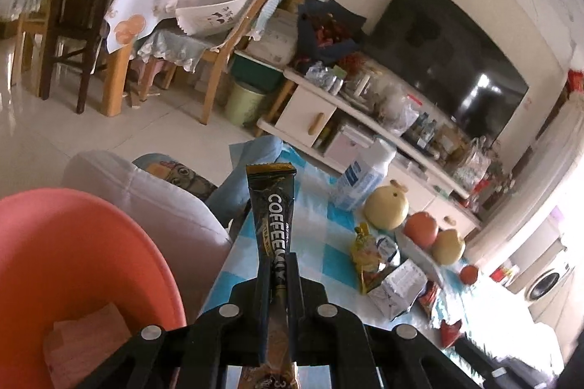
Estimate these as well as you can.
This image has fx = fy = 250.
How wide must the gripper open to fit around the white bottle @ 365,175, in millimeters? ~58 mm
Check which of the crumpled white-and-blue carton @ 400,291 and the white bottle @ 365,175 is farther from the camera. the white bottle
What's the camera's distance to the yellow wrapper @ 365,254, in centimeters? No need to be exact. ~32 cm
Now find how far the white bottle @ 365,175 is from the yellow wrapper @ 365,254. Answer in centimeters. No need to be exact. ~13 cm
